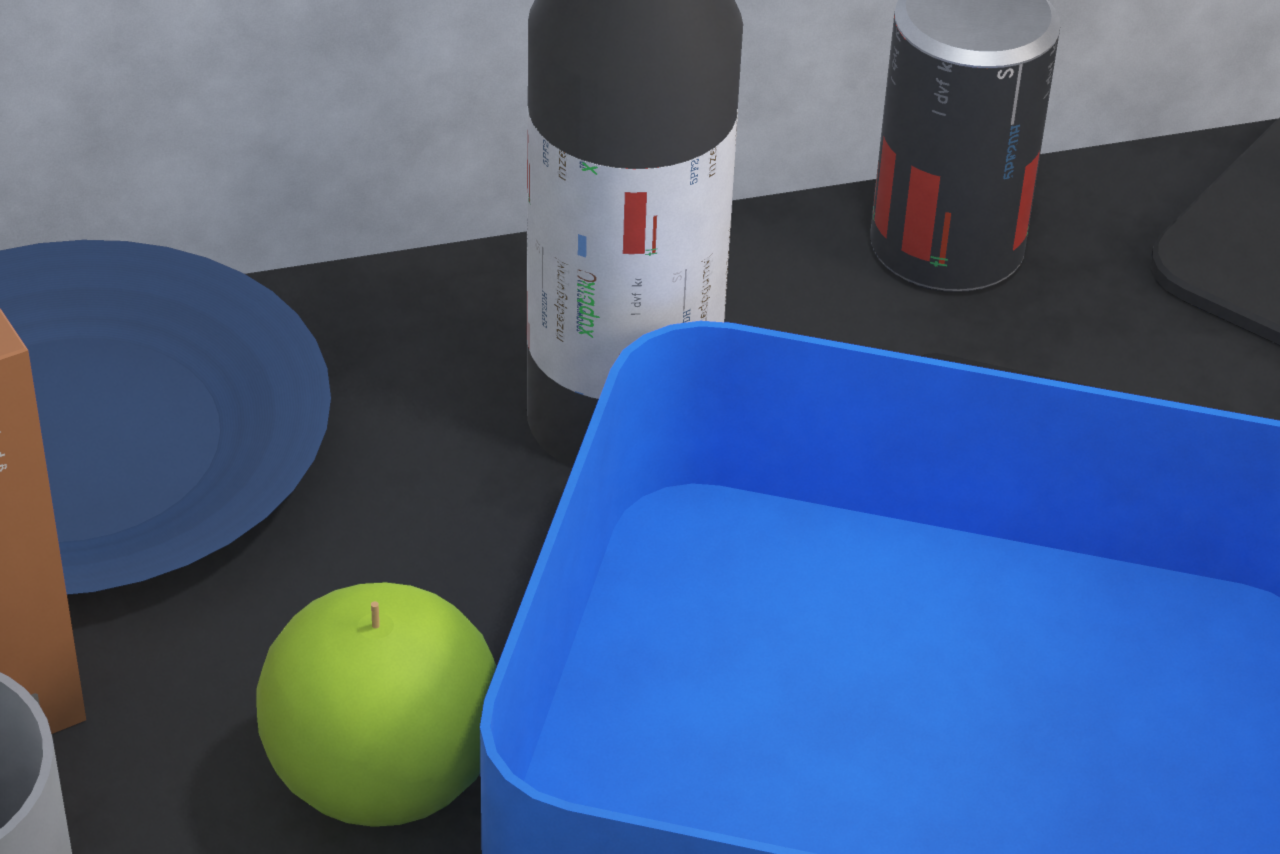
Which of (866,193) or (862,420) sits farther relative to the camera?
(866,193)

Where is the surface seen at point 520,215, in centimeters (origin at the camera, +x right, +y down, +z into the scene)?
(-6.3, -11.2, 147.3)

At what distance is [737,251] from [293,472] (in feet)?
0.781

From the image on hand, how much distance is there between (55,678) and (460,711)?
0.150 m

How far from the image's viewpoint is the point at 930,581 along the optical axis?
40.91 inches

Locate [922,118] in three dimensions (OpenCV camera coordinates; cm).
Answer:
(11.3, -12.3, 111.3)

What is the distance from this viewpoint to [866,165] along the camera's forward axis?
4.975 ft

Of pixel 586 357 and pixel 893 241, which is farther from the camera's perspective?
pixel 893 241

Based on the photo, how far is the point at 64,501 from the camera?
41.55 inches

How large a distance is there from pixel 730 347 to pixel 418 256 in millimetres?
201

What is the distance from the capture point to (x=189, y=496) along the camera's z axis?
3.471 feet

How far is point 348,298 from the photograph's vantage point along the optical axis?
1155 millimetres

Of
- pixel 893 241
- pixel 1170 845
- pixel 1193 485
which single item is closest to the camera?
pixel 1170 845

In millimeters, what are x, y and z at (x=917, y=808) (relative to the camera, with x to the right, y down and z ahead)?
(95, 131, 958)

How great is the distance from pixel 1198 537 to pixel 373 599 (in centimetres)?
31.5

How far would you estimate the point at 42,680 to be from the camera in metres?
0.956

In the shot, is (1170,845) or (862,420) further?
(862,420)

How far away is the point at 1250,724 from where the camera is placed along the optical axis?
0.991m

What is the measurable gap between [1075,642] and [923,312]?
19.4cm

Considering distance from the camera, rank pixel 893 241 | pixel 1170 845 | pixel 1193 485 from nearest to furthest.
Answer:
pixel 1170 845 → pixel 1193 485 → pixel 893 241

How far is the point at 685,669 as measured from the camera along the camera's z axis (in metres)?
1.003

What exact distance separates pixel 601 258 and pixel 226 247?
47.2 cm

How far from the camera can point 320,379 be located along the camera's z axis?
1.087 metres
